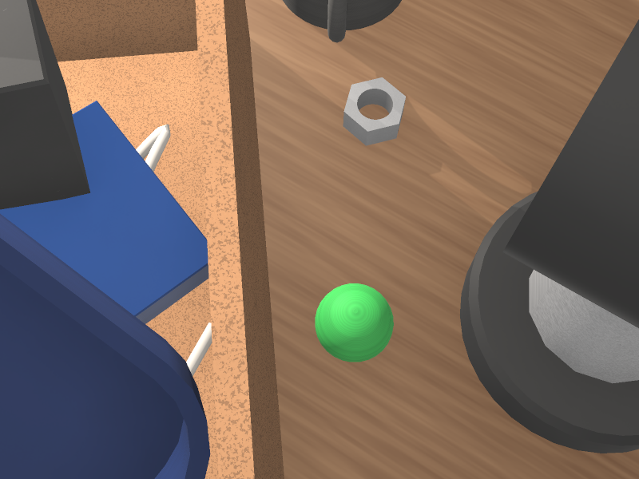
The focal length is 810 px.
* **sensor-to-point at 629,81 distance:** 252 mm
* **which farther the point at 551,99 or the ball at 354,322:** The point at 551,99
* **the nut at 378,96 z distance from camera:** 475 mm
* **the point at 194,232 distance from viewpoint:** 399 mm
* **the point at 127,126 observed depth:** 474 mm
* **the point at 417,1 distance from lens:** 512 mm
